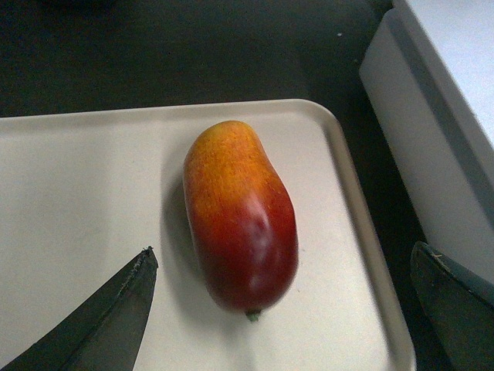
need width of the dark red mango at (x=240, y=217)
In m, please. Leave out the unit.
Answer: 0.056
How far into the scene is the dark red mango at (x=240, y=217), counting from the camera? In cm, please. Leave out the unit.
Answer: 15.4
